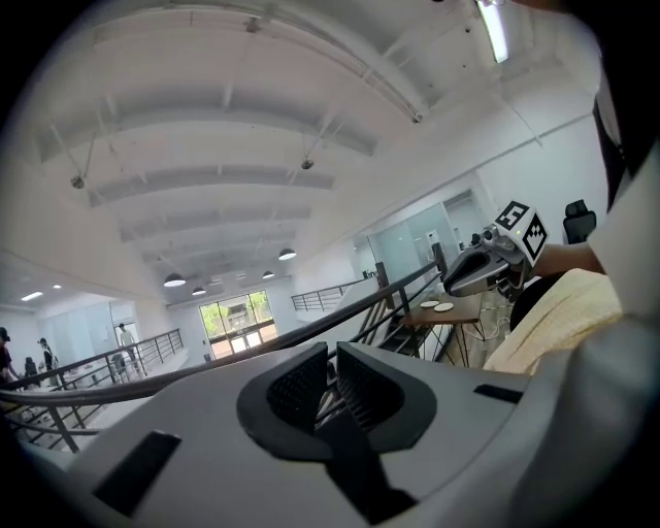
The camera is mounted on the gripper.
What distance separates the spot at (366, 243) from the camera? Roughly is fine. Roughly 5.8 m
how far away is the spot at (356, 153) from the camera in this shot
Roughly is fine. Roughly 2.8 m
From the camera's point of view, which is nearer: the spot at (292, 168) or the spot at (219, 336)? The spot at (292, 168)
